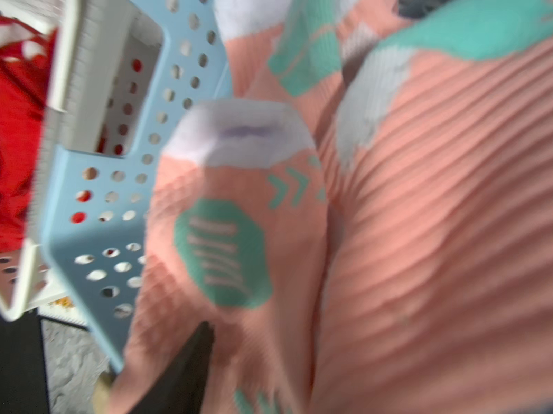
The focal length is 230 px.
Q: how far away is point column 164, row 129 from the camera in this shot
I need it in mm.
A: 163 millimeters
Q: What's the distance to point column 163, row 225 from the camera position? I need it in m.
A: 0.105 meters
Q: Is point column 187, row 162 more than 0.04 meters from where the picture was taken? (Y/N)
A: Y
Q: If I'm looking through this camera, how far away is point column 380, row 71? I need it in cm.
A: 7.0 centimeters
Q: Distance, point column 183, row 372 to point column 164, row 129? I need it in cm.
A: 14.4 centimeters
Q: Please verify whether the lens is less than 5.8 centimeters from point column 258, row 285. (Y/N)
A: N
